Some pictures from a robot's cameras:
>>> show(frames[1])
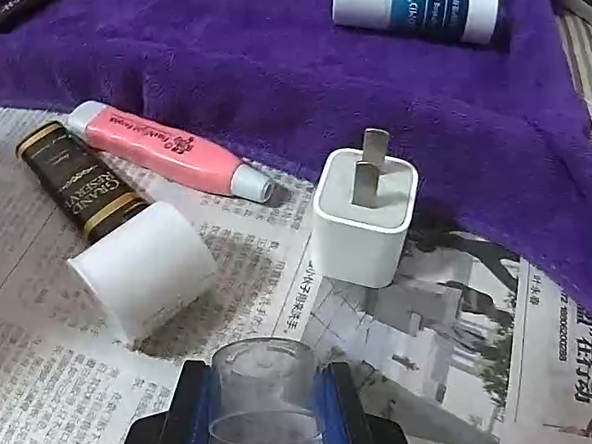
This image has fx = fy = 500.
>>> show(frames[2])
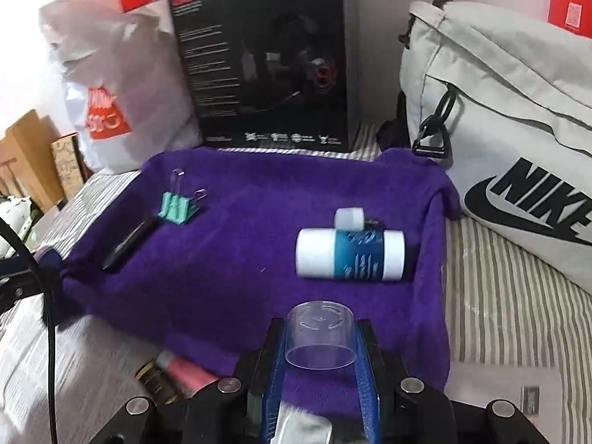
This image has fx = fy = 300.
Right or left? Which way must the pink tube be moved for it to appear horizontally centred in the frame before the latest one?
Right
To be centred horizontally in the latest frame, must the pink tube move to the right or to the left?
Right
